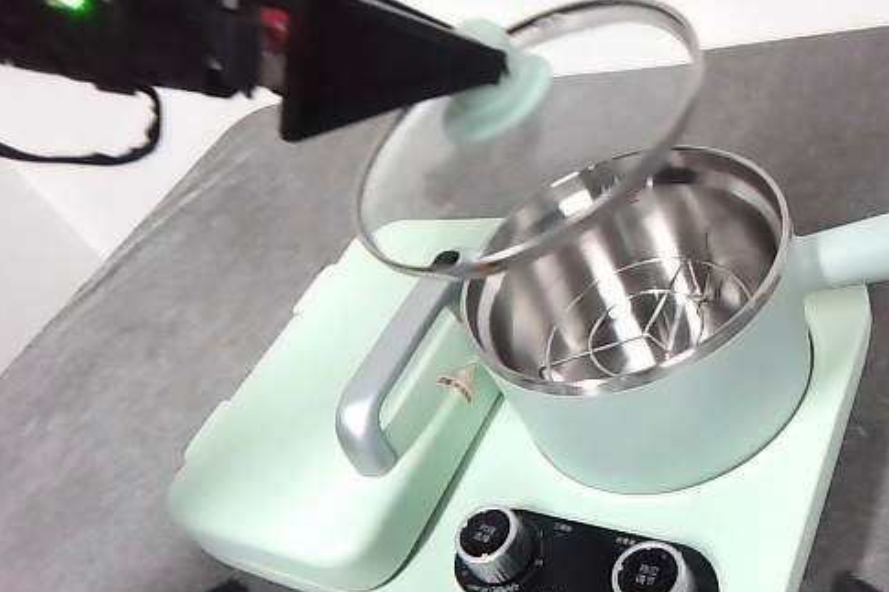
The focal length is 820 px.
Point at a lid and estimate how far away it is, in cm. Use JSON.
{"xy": [484, 138], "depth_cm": 37.8}
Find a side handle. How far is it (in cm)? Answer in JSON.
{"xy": [363, 440], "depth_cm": 41.2}
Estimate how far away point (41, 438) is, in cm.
73.7
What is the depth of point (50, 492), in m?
0.681
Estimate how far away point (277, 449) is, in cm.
46.8
